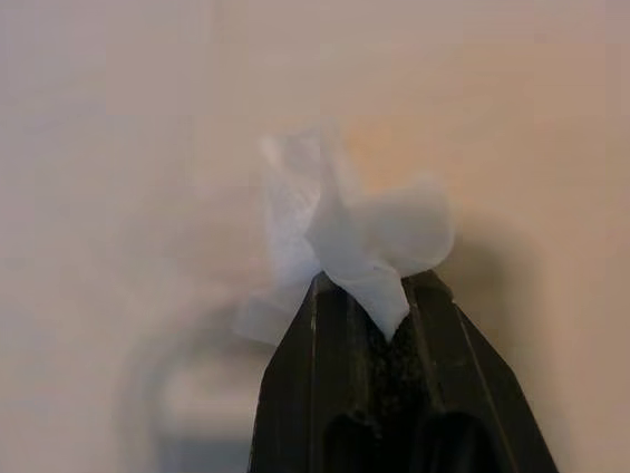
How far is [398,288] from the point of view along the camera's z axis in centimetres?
7.1

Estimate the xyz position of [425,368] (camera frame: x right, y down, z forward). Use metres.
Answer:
(0.015, 0.018, 0.061)

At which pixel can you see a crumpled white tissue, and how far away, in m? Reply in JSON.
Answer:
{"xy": [349, 233], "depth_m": 0.077}

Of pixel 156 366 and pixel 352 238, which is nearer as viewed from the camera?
pixel 352 238

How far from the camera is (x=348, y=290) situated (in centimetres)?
7.4

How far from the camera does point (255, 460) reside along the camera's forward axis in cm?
5.7

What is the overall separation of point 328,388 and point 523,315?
5.3 cm

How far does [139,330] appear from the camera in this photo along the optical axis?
10.9cm

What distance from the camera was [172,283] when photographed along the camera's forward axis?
0.111 m

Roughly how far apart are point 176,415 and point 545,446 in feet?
0.256

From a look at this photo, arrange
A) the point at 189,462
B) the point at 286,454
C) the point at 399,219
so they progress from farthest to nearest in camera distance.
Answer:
the point at 189,462 > the point at 399,219 > the point at 286,454

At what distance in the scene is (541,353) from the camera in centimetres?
9.0

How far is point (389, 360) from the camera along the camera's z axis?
0.067m

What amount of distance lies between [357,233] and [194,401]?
58 mm

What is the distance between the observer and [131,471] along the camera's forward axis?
0.331 ft

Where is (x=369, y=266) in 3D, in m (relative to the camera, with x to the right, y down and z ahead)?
(0.009, 0.005, 0.074)

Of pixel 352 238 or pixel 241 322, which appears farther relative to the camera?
pixel 241 322

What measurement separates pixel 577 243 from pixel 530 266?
1.1 cm
